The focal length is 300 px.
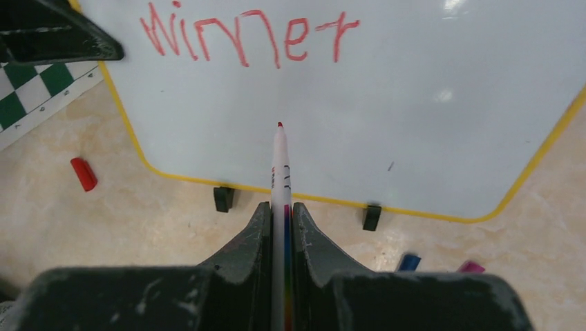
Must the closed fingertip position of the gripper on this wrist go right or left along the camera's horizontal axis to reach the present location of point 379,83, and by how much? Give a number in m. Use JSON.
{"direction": "right", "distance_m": 0.063}

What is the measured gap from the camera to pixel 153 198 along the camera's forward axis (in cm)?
34.1

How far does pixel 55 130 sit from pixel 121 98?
0.175 m

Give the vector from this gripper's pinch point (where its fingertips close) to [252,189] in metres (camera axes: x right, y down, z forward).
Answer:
(-0.038, 0.002, 0.157)

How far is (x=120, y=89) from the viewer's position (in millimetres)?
252

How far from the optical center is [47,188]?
35.7 cm

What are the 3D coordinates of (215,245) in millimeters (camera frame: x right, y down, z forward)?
(-86, 87, 329)

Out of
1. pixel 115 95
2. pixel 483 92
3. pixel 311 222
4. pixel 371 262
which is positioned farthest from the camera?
pixel 371 262

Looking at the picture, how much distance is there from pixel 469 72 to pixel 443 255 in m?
0.193

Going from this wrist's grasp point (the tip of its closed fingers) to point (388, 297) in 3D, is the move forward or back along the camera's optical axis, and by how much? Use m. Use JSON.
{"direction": "back", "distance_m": 0.116}

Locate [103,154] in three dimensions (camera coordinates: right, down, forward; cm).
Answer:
(-22.6, -1.6, 35.2)

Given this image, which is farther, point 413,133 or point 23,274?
point 23,274

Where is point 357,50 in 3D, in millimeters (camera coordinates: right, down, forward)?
(42, -76, 194)

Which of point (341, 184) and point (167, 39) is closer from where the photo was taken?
point (167, 39)

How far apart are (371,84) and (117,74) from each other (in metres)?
0.203

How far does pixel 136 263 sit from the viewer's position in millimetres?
337

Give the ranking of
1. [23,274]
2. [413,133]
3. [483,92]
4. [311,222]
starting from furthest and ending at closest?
1. [23,274]
2. [413,133]
3. [483,92]
4. [311,222]

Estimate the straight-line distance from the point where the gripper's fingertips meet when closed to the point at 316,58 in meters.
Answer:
0.111

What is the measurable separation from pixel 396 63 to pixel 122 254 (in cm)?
34.5

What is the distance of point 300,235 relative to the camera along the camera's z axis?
9.8 centimetres

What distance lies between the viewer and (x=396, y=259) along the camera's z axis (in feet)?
1.008

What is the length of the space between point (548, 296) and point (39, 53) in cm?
49.8

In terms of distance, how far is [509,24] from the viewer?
6.60 inches

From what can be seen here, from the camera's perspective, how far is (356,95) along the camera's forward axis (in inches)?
8.47

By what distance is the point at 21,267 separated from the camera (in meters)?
0.352

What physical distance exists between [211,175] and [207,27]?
0.147m

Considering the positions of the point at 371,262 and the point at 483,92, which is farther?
the point at 371,262
